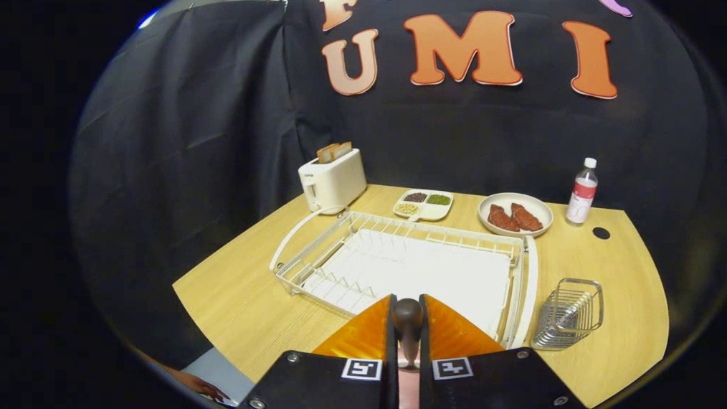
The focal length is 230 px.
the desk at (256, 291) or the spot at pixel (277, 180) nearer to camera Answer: The desk at (256, 291).
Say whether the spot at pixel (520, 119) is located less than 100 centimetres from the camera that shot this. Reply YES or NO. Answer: YES.
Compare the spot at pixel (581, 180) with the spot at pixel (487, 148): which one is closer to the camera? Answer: The spot at pixel (581, 180).
